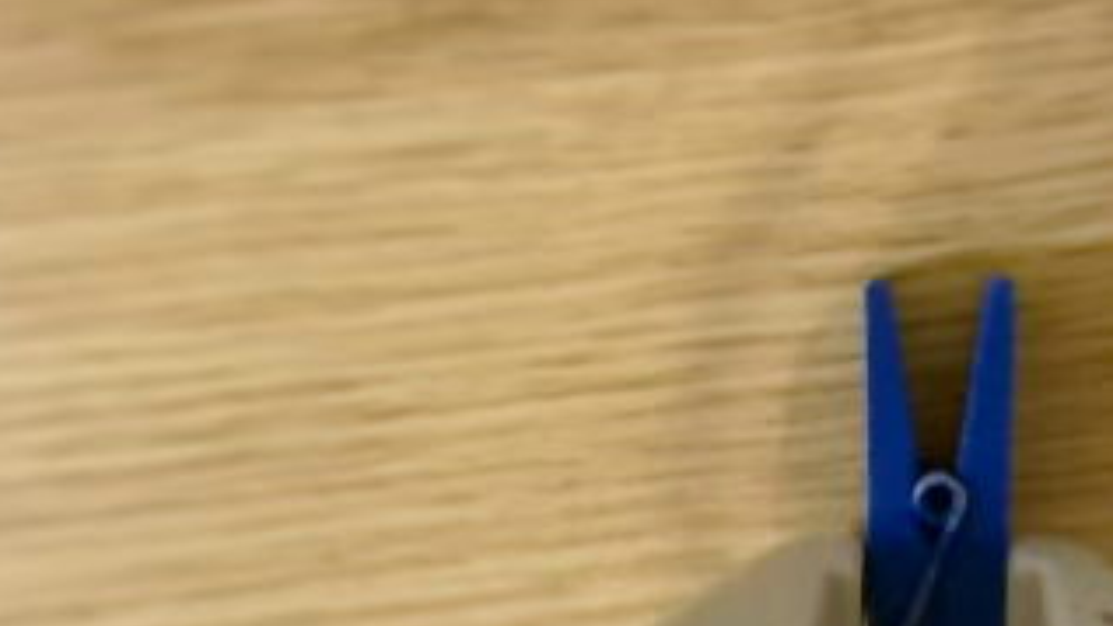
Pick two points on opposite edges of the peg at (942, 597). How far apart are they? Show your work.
Physical size: about 1.1 cm
Endpoints: (865, 596), (1005, 598)
Size in pixels = sqrt((1005 - 865)^2 + (598 - 596)^2) = 140 px
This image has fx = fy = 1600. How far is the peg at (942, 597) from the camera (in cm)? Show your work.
Depth = focal length * physical size / size in pixels = 1600 * 1.1 / 140 = 12.6 cm
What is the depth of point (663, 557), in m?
0.14
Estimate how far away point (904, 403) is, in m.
0.13
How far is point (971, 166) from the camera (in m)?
0.13
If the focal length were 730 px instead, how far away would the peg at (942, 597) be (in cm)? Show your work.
Depth = focal length * physical size / size in pixels = 730 * 1.1 / 140 = 5.7 cm
